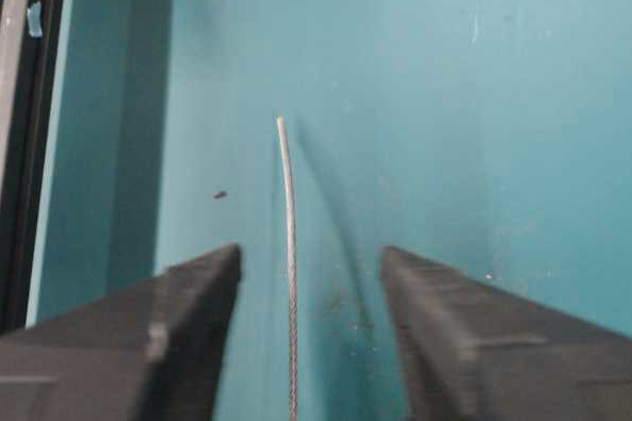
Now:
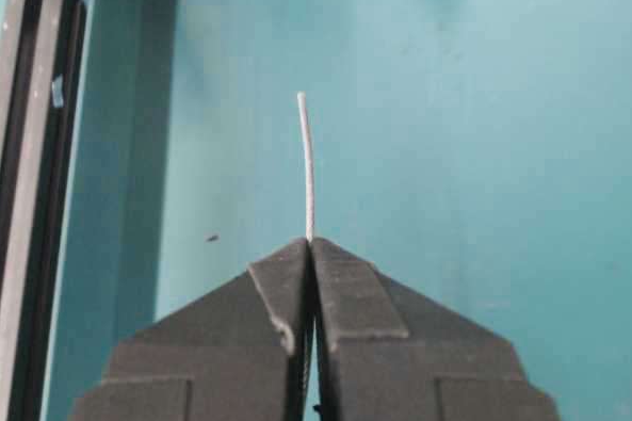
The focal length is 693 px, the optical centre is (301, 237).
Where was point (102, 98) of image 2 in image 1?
[91, 31]
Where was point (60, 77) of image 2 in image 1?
[38, 1]
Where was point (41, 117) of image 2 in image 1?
[14, 48]
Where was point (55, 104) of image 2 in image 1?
[32, 33]
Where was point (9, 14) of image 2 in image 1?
out of view
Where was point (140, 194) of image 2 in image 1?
[134, 142]
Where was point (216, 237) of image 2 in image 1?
[224, 194]
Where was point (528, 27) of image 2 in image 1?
out of view
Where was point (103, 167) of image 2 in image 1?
[92, 111]
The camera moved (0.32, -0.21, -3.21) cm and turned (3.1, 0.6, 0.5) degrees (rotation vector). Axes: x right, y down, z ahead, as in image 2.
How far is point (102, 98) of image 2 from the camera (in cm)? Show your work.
In image 1: (91, 31)
Lens distortion: small
Corrected for the turn = (91, 31) rotated by (-3.1, -0.6, -0.5) degrees = (85, 72)
Disparity in y = 72 - 98 = -26 px
Pixels from centre = 72 - 237 = -165 px
Depth = (focal length * move down - pixels from centre * move ahead) / disparity = (693 * (-0.21) - (-165) * (-3.21)) / (-26) = (-145.53 - 529.65) / (-26) = -675.18 / (-26) = 26.0 cm
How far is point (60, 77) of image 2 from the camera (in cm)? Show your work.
In image 1: (38, 1)
Lens distortion: small
Corrected for the turn = (38, 1) rotated by (-3.1, -0.6, -0.5) degrees = (32, 44)
Disparity in y = 44 - 77 = -33 px
Pixels from centre = 44 - 237 = -193 px
Depth = (focal length * move down - pixels from centre * move ahead) / disparity = (693 * (-0.21) - (-193) * (-3.21)) / (-33) = (-145.53 - 619.53) / (-33) = -765.06 / (-33) = 23.2 cm
